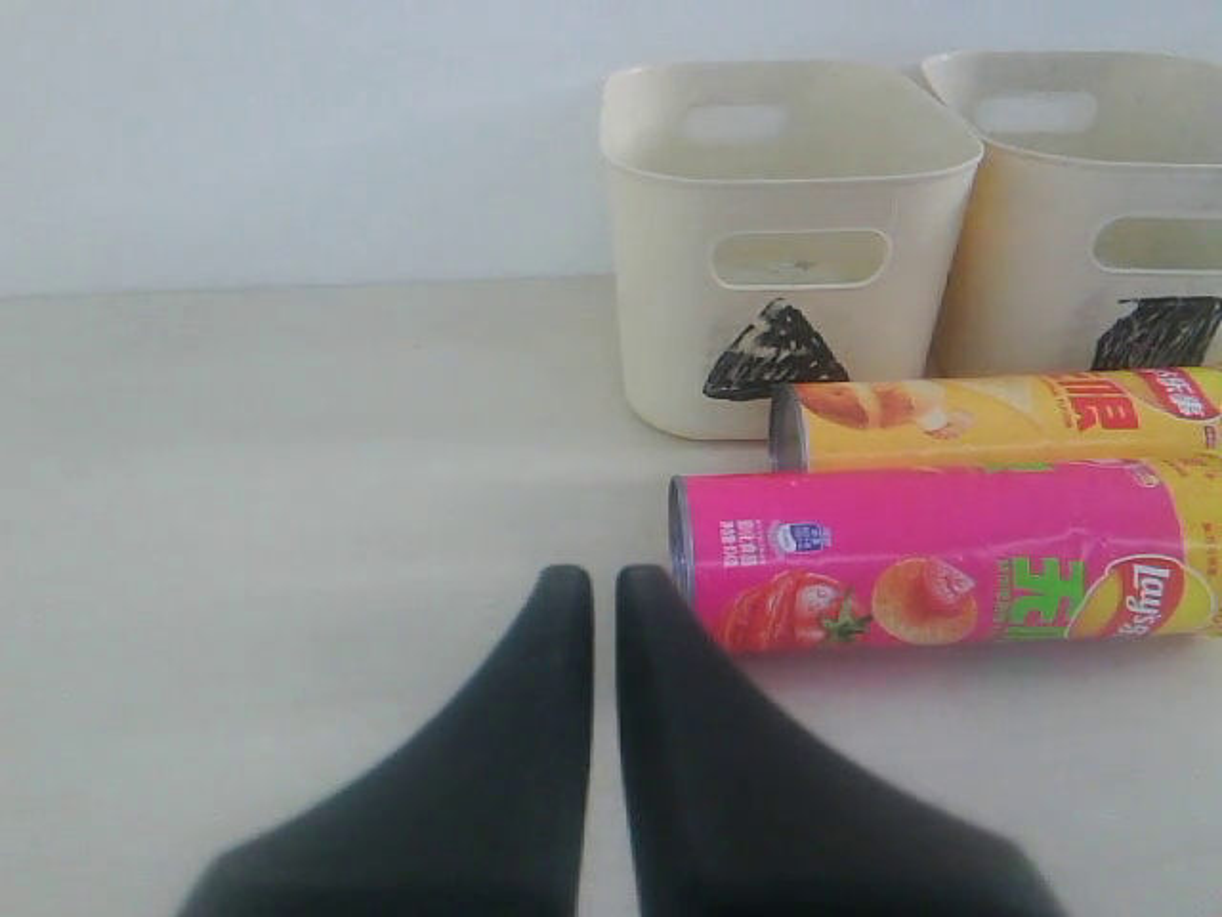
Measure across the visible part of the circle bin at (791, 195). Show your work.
Real size ~ 15.9 cm
Edge pixels: (615, 252), (953, 247)
Size in the image = sqrt((953 - 615)**2 + (252 - 247)**2) = 338 px
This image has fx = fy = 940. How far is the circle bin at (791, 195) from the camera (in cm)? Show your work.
Distance = focal length * real size / size in the image = 940 * 15.9 / 338 = 44.2 cm
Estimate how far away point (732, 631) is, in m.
0.341
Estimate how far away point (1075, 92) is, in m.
0.619
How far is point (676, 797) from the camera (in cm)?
6.5
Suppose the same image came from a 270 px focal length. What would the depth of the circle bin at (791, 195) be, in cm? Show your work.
Distance = focal length * real size / size in the image = 270 * 15.9 / 338 = 12.7 cm
